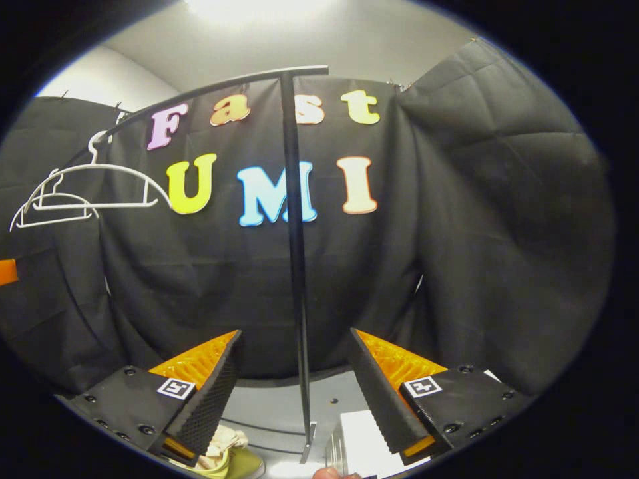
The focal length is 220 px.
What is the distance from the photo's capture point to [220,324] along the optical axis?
0.895 metres

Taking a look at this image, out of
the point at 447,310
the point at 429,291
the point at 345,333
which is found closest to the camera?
the point at 447,310

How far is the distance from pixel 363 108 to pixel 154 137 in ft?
3.842

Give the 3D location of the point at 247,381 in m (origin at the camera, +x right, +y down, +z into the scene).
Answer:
(-0.435, 1.048, 1.017)

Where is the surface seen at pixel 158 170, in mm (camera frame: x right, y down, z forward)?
(-822, -422, 811)

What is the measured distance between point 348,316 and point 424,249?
52.4 centimetres

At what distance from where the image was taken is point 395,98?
0.839 meters

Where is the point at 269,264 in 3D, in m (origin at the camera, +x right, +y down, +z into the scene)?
(-0.219, 0.125, 0.904)

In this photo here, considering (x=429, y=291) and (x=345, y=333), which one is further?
(x=345, y=333)

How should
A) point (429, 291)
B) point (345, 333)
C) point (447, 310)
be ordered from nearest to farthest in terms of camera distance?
point (447, 310) → point (429, 291) → point (345, 333)

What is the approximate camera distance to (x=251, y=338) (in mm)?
953

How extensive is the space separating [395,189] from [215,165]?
32.78 inches

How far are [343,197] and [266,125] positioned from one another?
1.767ft

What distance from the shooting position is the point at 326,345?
1.037 meters

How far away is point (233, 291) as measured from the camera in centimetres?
89.5

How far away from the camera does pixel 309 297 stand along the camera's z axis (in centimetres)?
94.6

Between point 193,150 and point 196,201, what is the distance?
0.316 meters

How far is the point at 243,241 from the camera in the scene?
0.881 metres

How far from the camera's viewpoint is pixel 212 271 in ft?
2.864

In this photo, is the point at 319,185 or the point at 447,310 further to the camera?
the point at 319,185

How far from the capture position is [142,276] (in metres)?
0.801

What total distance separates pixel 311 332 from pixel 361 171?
91.5 cm

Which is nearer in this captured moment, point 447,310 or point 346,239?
point 447,310
